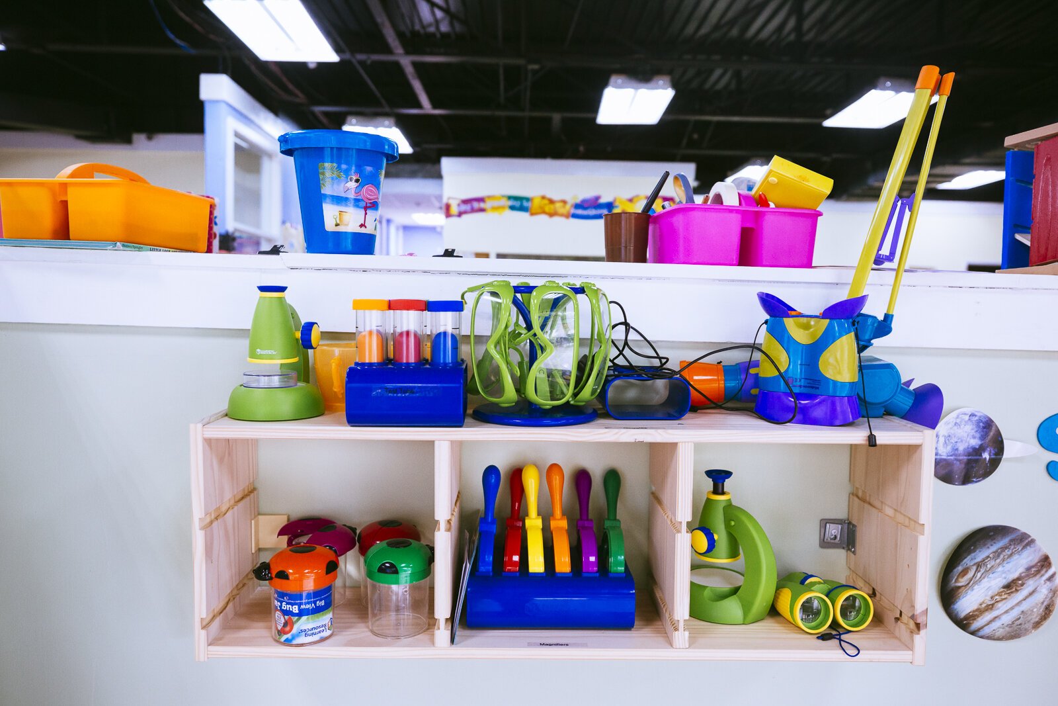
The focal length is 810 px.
Prompt: What distance is there between the pink storage bin @ (733, 235) and the green toy microscope @ (727, 548) in meters?
Response: 0.46 m.

Prompt: Checking: how far is the pink storage bin @ (733, 235) from my camera right now in meters?
Response: 1.20 m.

Prompt: I'd like the distance from the camera to the green toy microscope @ (727, 548). [meters]
Response: 1.18 m.

